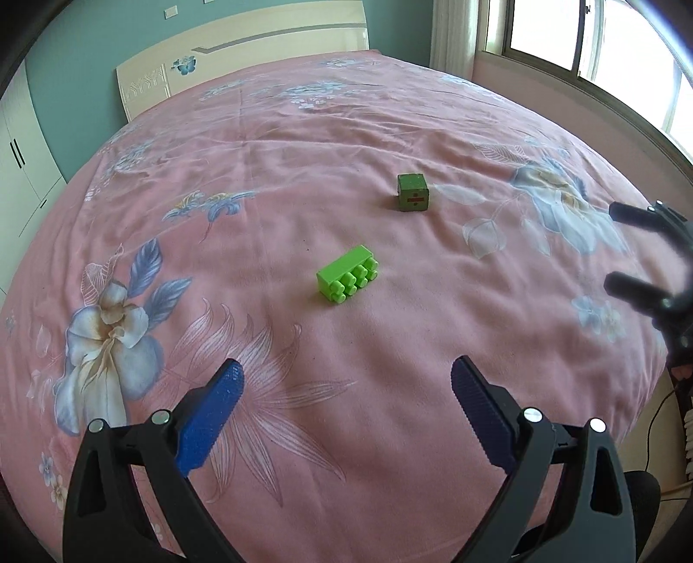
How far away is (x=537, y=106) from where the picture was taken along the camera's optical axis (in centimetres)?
97.0

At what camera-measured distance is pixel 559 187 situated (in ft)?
0.943

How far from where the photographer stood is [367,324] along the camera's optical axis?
18.5 centimetres

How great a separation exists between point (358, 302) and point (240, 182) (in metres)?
0.235

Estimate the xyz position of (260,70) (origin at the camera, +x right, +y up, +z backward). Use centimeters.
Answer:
(-51.0, 125.0, -107.9)

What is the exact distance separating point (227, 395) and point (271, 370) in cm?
7.5

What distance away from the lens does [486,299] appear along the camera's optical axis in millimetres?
194

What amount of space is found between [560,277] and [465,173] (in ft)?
0.597

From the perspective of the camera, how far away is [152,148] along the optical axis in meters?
0.505

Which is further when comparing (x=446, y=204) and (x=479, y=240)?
(x=446, y=204)

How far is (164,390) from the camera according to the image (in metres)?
0.147

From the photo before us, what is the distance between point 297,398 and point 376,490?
7.6cm

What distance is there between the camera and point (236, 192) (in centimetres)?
28.5

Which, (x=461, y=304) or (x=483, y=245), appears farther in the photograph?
(x=483, y=245)

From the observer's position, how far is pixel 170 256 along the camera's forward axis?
233 millimetres

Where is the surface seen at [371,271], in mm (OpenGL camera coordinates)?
(17, 12, -201)

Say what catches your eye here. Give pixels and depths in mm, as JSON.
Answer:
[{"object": "bright green building brick", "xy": [347, 279], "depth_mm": 189}, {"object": "darker green cube", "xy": [413, 192], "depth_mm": 249}, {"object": "pink flowered bedspread", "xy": [302, 143], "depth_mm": 365}]

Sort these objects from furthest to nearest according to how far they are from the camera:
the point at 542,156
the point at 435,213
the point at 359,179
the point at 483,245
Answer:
the point at 542,156 > the point at 359,179 > the point at 435,213 > the point at 483,245
